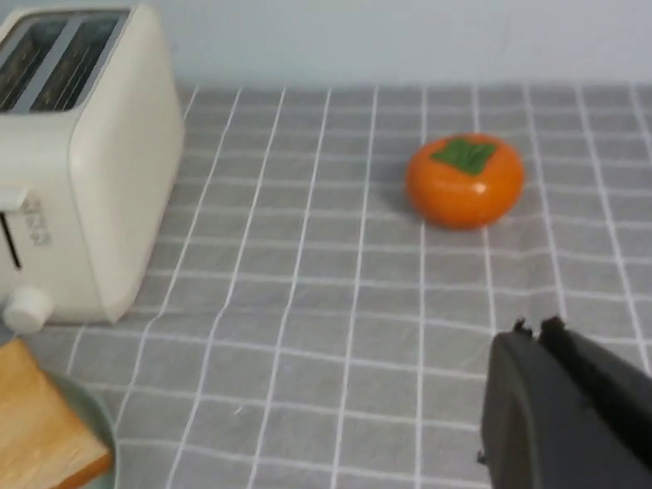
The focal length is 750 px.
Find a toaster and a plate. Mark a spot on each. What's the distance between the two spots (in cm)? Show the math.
Toaster: at (50, 136), depth ~ 47.0 cm
Plate: at (83, 403), depth ~ 48.7 cm
Offset across the image ~ 17.3 cm
Depth offset = 48.7 - 47.0 = 1.7 cm
Distance = sqrt(offset across the image**2 + depth offset**2) = sqrt(17.3**2 + 1.7**2) = 17.4 cm
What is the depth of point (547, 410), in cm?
8.8
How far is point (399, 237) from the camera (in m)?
0.621
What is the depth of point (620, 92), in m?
0.753
